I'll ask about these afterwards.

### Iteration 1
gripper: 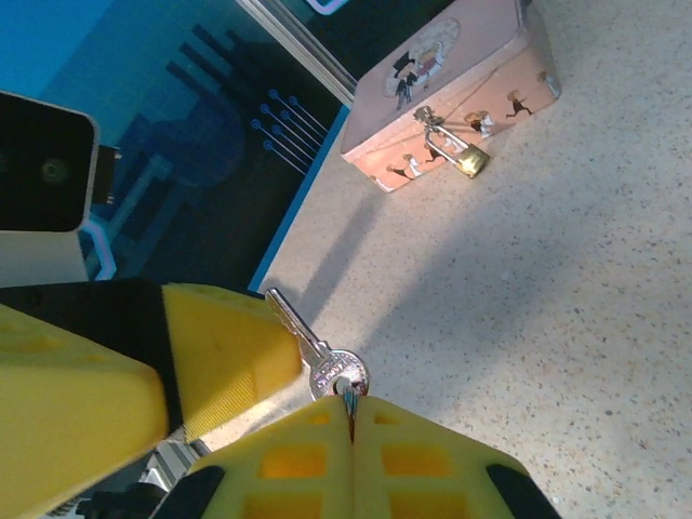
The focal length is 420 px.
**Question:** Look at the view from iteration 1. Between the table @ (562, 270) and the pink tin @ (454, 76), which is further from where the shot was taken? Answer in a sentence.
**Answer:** The more distant is the pink tin.


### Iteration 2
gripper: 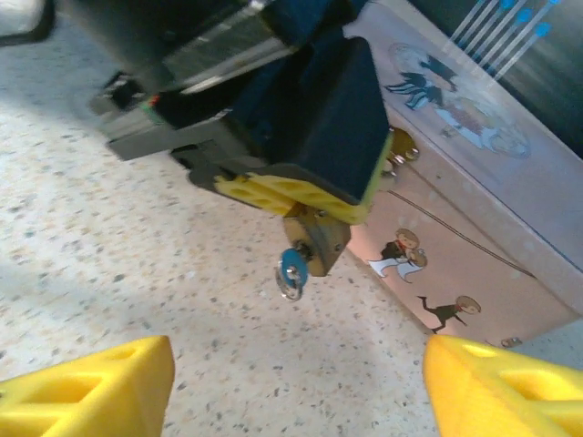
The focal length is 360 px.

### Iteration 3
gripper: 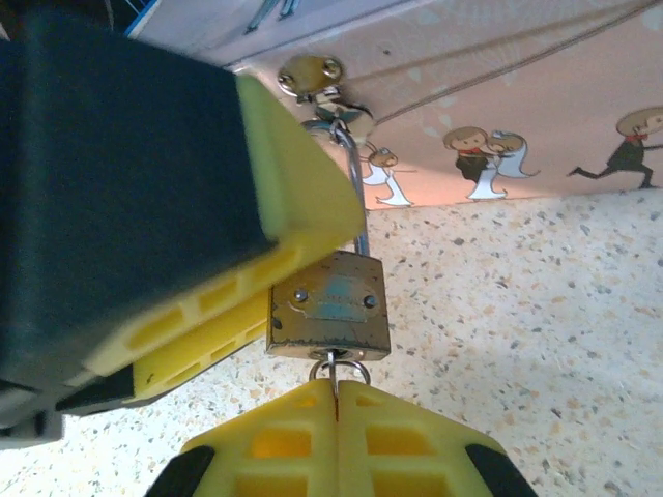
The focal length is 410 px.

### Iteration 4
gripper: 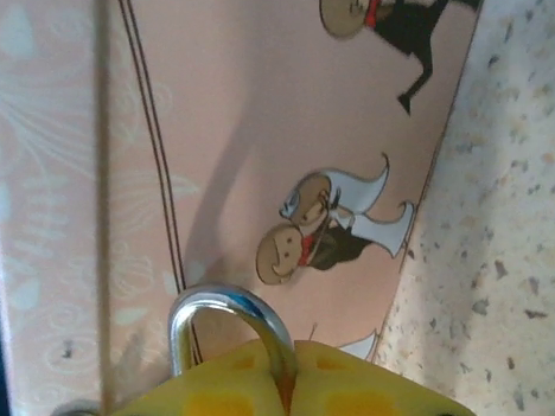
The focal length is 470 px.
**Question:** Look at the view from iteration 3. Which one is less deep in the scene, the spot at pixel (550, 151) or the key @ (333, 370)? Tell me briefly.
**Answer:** Going with the key @ (333, 370).

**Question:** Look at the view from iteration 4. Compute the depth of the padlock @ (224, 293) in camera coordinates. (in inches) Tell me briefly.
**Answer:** Somewhere near 3.1 inches.

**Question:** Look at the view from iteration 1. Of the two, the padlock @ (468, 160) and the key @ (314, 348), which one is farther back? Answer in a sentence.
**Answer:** The padlock, it's more distant.

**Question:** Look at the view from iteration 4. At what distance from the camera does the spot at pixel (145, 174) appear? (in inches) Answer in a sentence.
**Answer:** It's roughly 2.8 inches from the lens.

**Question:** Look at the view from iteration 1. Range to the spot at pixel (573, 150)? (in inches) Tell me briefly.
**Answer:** Looks like 15.1 inches.

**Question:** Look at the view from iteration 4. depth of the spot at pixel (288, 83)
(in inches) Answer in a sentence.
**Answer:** The spot at pixel (288, 83) sits about 3.0 inches away.

